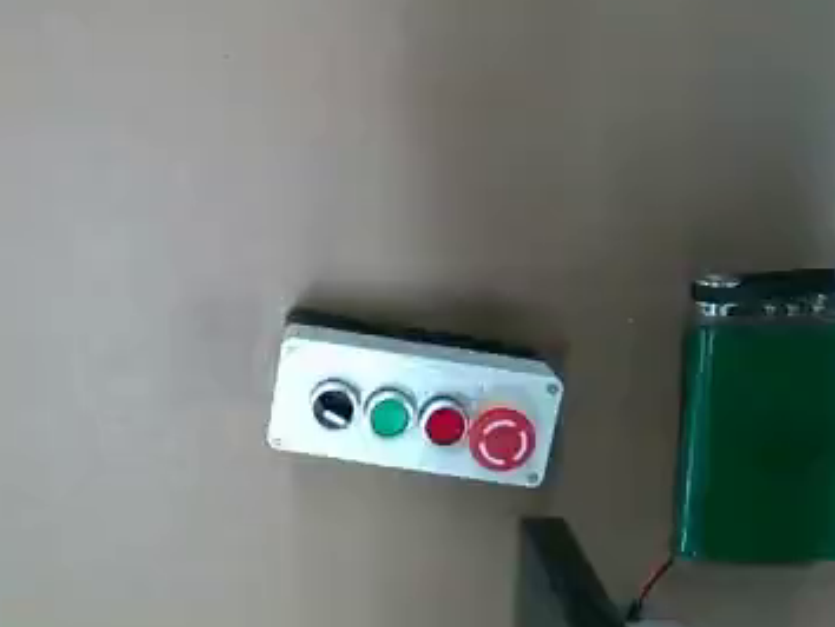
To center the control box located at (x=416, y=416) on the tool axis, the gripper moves 69 mm to the right and 105 mm down.
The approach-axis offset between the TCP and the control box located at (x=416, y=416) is 378 mm.
